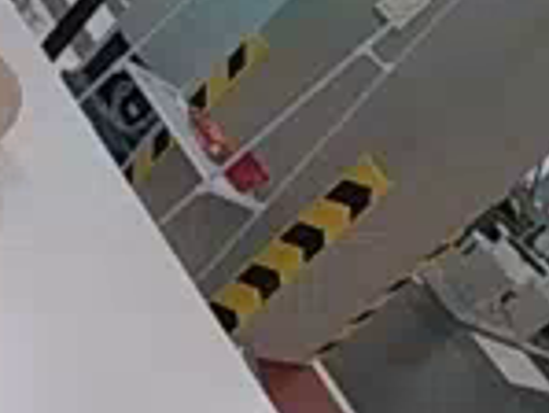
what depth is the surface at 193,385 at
~0.51 m

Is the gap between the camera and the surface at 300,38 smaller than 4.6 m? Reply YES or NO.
YES

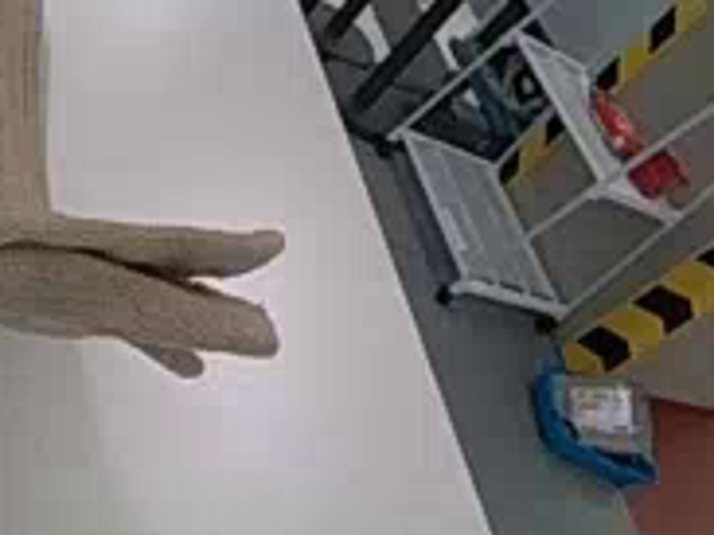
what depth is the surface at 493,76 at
~2.77 m

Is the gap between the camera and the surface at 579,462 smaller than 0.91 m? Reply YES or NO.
NO

